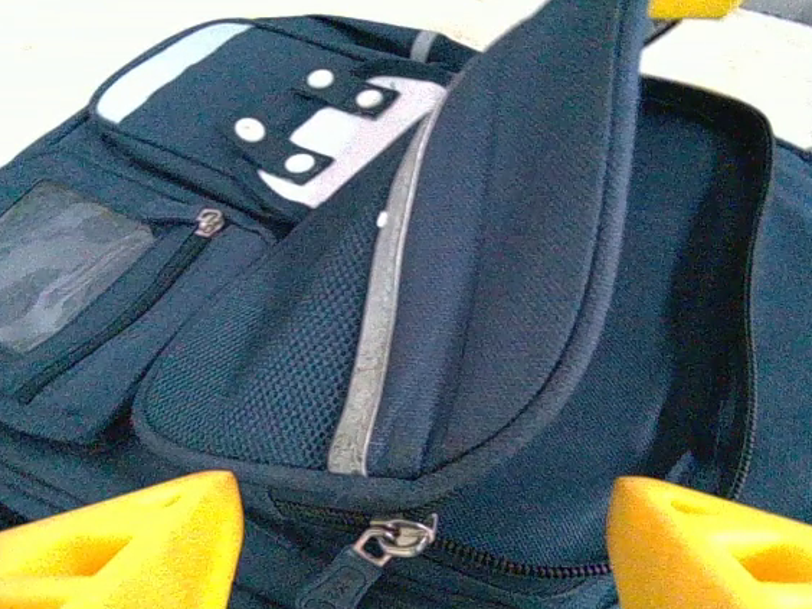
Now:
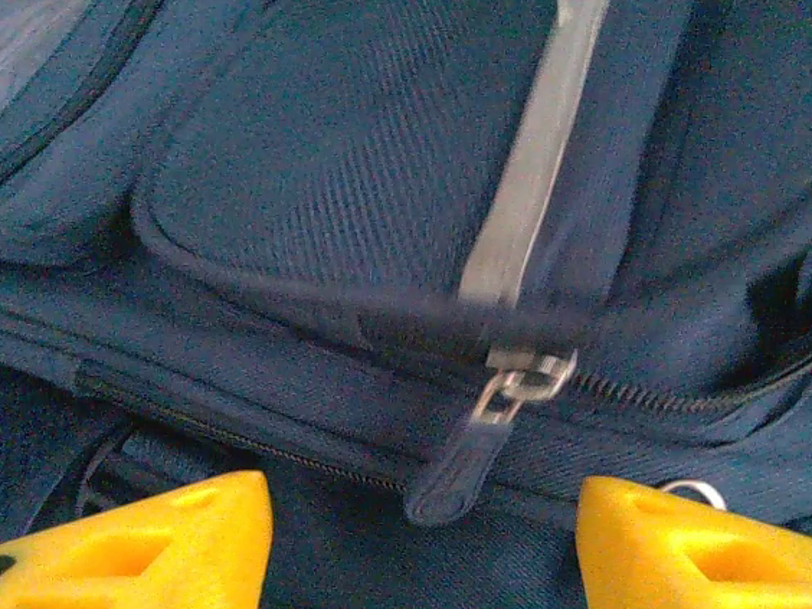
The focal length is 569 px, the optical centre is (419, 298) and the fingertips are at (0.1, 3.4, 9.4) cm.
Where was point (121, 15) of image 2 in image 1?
[173, 253]
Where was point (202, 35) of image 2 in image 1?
[226, 271]
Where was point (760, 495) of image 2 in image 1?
out of view
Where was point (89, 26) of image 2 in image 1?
[149, 259]
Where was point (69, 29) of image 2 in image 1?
[135, 260]
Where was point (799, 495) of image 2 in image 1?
out of view
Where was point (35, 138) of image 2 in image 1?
[89, 343]
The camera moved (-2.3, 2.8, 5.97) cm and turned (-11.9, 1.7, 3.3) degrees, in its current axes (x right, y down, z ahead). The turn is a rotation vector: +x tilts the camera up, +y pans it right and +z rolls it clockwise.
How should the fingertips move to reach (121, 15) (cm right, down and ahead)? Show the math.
Same point in image 1: (173, 253)
Lens distortion: small
Without the rotation = (173, 253) rotated by (11.9, -1.7, -3.3) degrees = (137, 145)
Shift in y = 145 - 15 = 130 px
Pixels from centre = 145 - 298 = -153 px
Depth = (focal length · move down - pixels from centre · move ahead) / shift = (569 · 2.8 - (-153) · 5.97) / 130 = (1593.2 - (-913.41)) / 130 = 2506.61 / 130 = 19.3 cm
Right of the camera ≈ -10.3 cm
Down from the camera ≈ -9.8 cm
Offset = (right, down, depth) - fingertips = (-10.3, -9.8, 19.3) - (0.1, 3.4, 9.4) = (-10.4, -13.2, 9.9) cm
Between the fingers? no
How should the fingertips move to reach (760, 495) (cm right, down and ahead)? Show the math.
Same point in image 1: out of view, so can't triangulate
Depth ≈ 10.5 cm
Right of the camera = (x - centre x) · depth / focal length = (760 - 419) · 10.5 / 569 = 6.3 cm
Down from the camera = (y - centre y) · depth / focal length = (495 - 298) · 10.5 / 569 = 3.6 cm
Offset = (right, down, depth) - fingertips = (6.3, 3.6, 10.5) - (0.1, 3.4, 9.4) = (6.2, 0.2, 1.1) cm
Between the fingers? no
